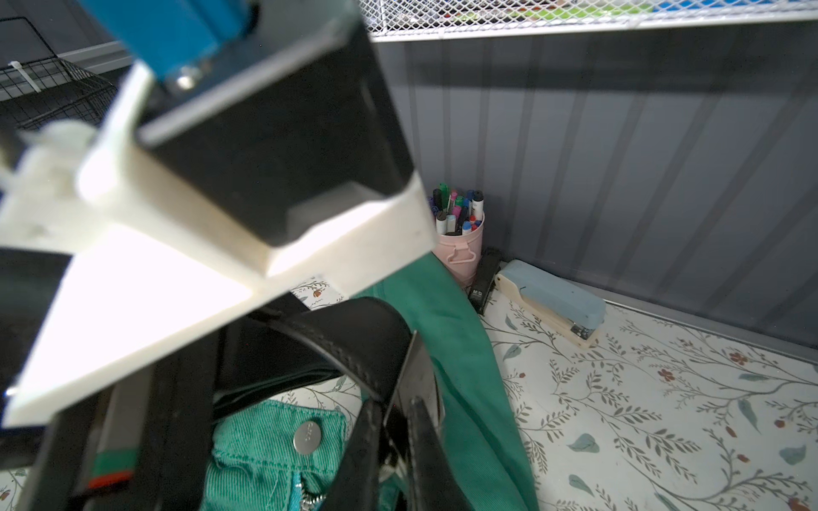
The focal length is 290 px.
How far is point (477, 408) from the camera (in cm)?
33.9
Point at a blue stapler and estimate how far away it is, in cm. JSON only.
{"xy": [569, 309], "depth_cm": 38.2}
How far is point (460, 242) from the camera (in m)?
0.428
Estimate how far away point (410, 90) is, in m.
0.442
